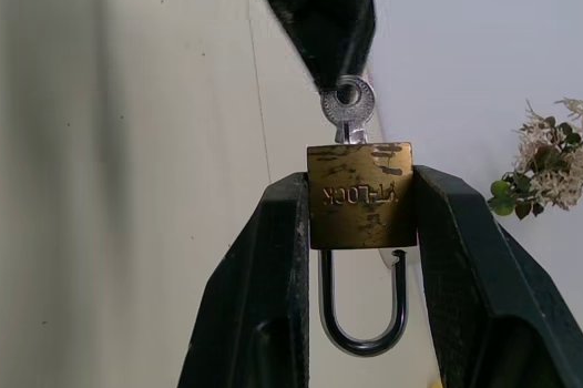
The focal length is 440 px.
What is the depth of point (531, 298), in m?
0.06
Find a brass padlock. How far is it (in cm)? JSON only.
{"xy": [360, 182], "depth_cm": 9.7}
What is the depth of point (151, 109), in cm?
25.3
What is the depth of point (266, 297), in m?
0.06
